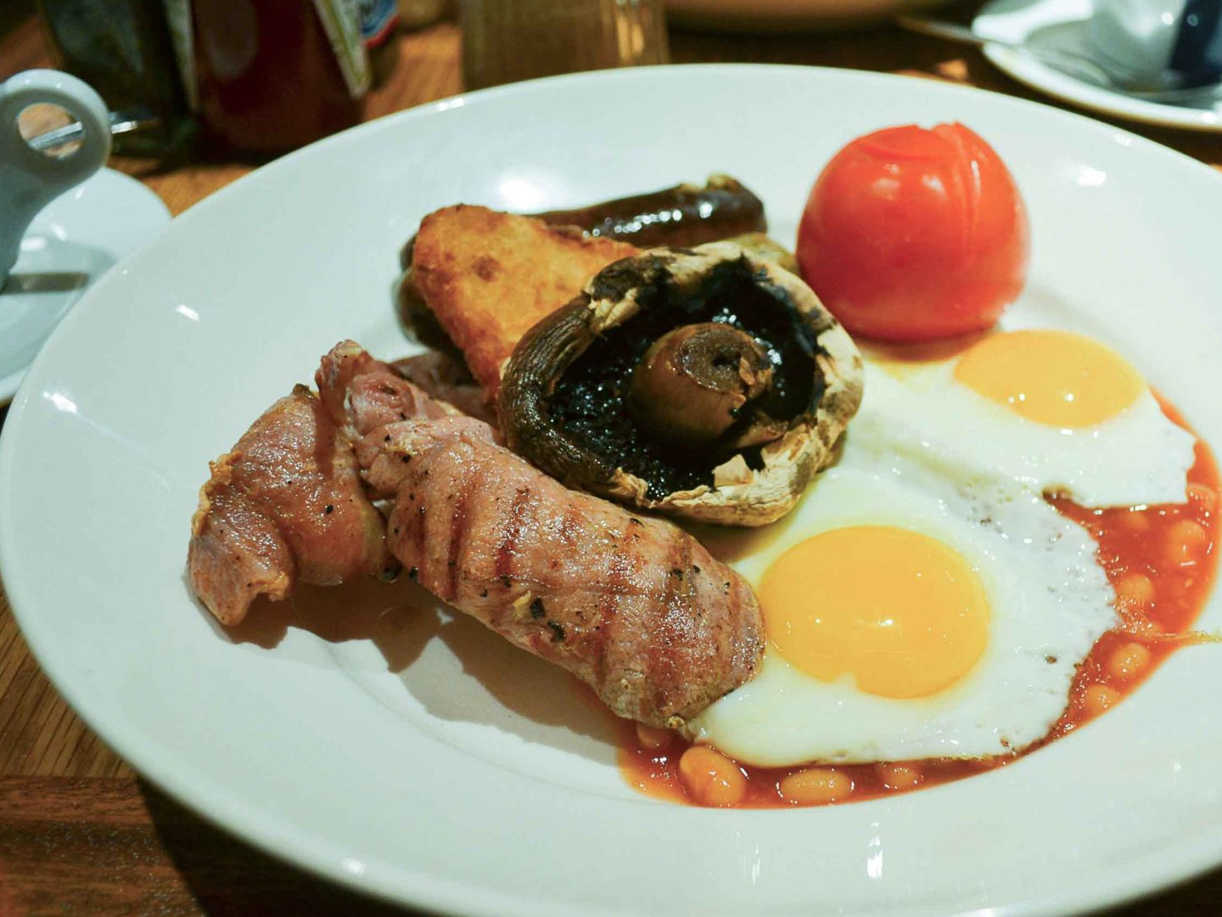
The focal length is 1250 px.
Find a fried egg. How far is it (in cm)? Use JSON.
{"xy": [910, 610], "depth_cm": 22.6}
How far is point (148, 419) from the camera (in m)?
0.225
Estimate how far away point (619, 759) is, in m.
0.208
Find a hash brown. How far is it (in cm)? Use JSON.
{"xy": [501, 276], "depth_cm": 26.6}
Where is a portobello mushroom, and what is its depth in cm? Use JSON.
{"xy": [686, 385], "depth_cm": 22.7}
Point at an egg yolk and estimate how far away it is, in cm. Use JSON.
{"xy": [876, 610], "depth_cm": 22.5}
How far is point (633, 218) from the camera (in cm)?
29.2
